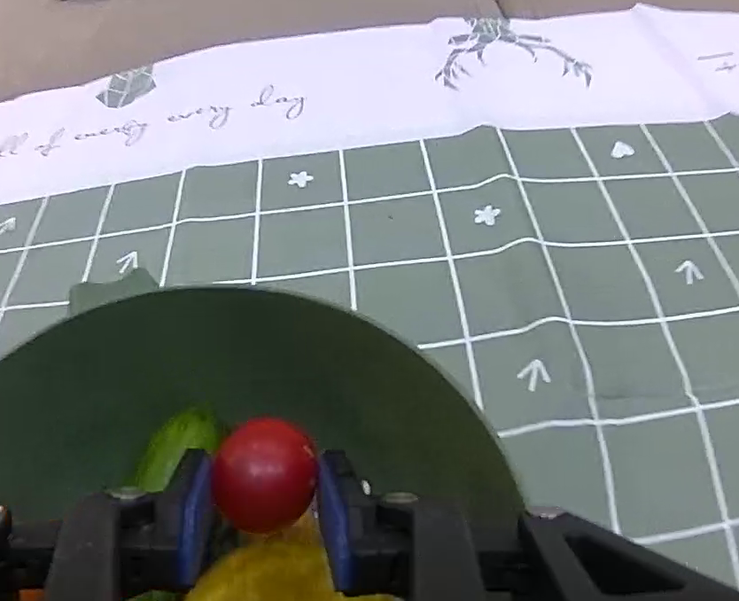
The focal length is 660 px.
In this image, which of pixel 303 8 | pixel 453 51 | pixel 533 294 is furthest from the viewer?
pixel 303 8

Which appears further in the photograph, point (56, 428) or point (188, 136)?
point (188, 136)

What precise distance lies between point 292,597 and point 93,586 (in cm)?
11.0

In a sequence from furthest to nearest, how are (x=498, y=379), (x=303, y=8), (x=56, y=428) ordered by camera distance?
(x=303, y=8)
(x=498, y=379)
(x=56, y=428)

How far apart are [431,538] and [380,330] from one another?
10.8 centimetres

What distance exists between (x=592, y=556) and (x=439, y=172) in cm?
29.8

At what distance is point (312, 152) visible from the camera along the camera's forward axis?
0.39 m

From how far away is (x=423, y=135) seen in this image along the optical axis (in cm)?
38.7

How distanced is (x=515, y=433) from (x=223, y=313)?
0.398 feet

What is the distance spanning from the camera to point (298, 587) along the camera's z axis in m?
0.17

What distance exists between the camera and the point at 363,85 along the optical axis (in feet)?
1.41

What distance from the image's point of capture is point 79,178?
15.67 inches

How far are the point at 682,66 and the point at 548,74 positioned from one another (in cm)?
10.5

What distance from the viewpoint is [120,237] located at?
1.162ft

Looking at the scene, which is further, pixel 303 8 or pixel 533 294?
pixel 303 8

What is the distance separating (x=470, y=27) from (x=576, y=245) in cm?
23.7

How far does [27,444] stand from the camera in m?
0.21

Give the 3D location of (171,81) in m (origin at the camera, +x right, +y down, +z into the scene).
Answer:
(-0.145, -0.166, 0.466)

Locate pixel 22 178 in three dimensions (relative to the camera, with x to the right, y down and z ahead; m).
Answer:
(-0.236, -0.086, 0.408)

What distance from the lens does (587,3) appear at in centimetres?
49.4

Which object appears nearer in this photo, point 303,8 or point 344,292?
point 344,292

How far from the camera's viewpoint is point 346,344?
0.20 meters

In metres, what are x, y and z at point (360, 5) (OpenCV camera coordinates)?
(-0.002, -0.243, 0.512)
